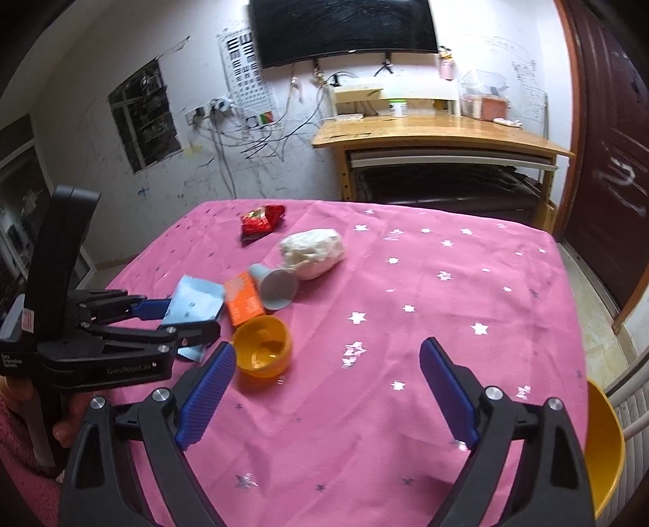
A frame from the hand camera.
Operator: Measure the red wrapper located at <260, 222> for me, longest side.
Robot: around 0.058 meters
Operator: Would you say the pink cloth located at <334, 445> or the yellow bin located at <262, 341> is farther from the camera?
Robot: the yellow bin
